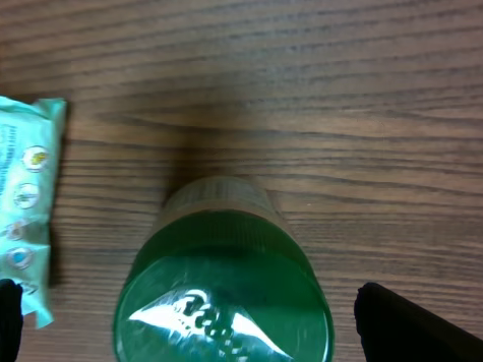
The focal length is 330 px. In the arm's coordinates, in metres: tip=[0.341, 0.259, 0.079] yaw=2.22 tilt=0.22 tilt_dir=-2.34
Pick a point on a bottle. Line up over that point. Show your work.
Bottle: pixel (223, 302)
Where the gripper would land: (197, 298)
Error right in the image ~ 0.007 m
Error up in the image ~ 0.002 m
Image right, in the arm's axes = (cos(yaw), sin(yaw)) = (cos(2.22), sin(2.22)) = (-0.605, 0.797)
Image up, in the arm's axes = (-sin(yaw), cos(yaw)) = (-0.797, -0.605)
Move = error right * image right + error up * image up = 0.007 * (-0.605, 0.797) + 0.002 * (-0.797, -0.605) = (-0.006, 0.004) m
New position = tip + move = (0.341, 0.259) + (-0.006, 0.004) = (0.335, 0.263) m
Distance to move = sqrt((-0.006)**2 + 0.004**2) = 0.007 m
Lined up already (within 0.02 m)? 0.007 < 0.02, so yes
